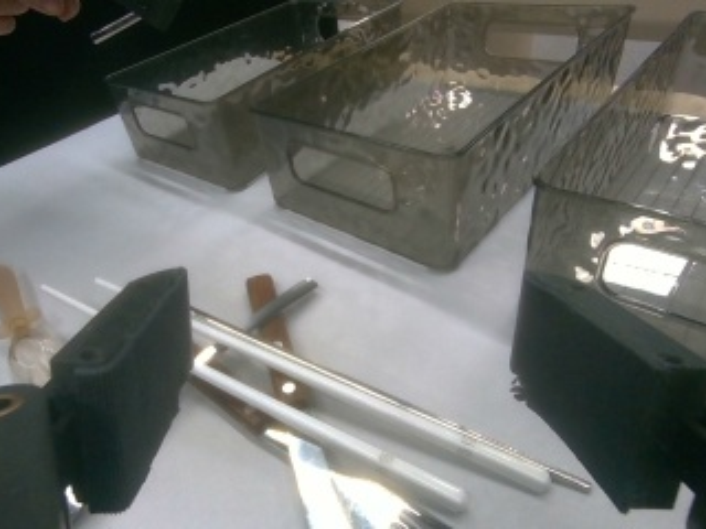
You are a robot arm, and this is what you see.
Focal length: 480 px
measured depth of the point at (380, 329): 257 millimeters.
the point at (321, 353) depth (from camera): 247 millimeters.
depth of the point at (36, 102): 916 millimeters.
